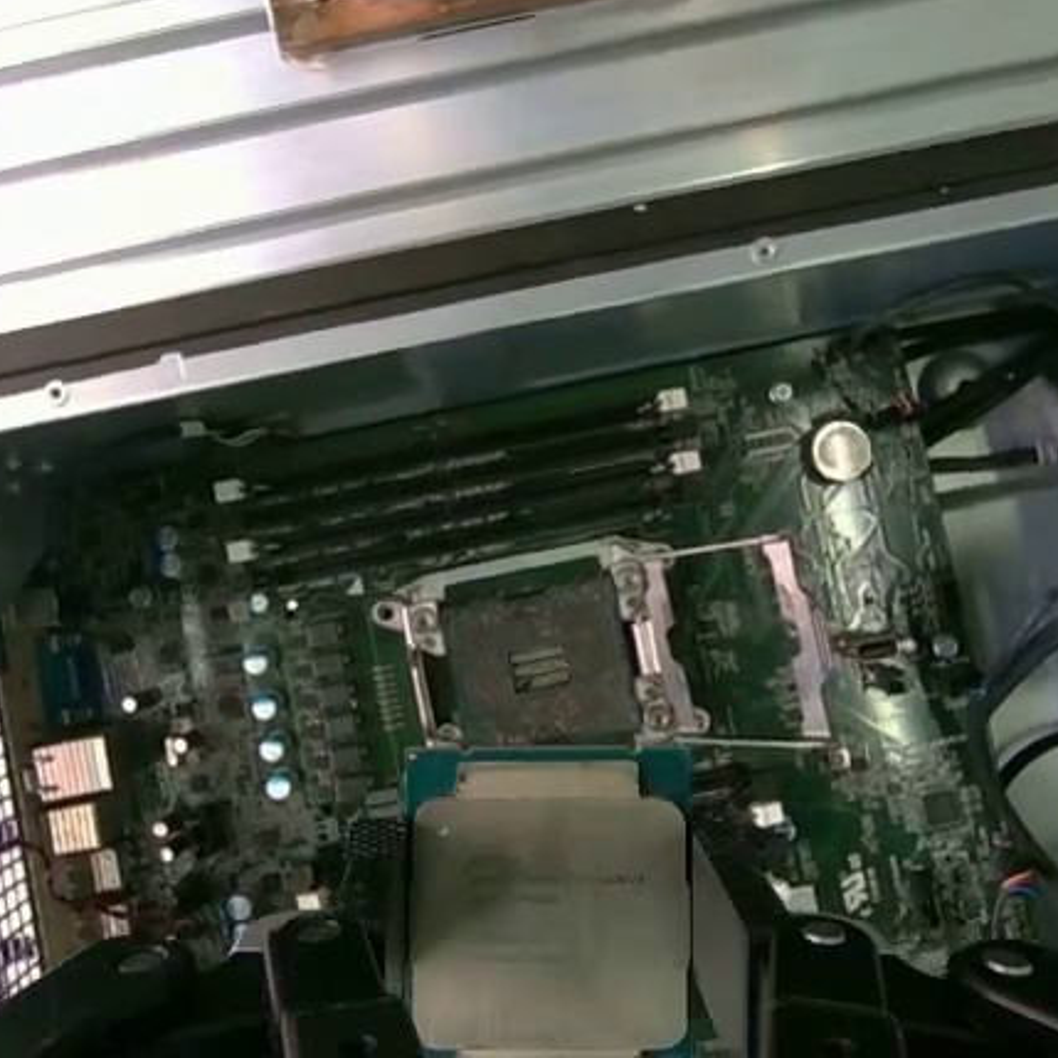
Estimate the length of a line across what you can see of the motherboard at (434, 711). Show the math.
Real span ≈ 28.2 cm
Opposite edges: (105, 754), (963, 643)
Span in pixels = sqrt((963 - 105)^2 + (754 - 643)^2) = 865 px
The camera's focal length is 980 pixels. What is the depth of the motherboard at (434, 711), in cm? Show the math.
Distance = focal length * real span / span in pixels = 980 * 28.2 / 865 = 31.9 cm
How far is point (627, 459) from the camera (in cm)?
32.9
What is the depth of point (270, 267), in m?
0.359
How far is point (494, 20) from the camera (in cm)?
36.2
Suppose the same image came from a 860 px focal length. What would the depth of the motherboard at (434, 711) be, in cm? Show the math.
Distance = focal length * real span / span in pixels = 860 * 28.2 / 865 = 28.0 cm
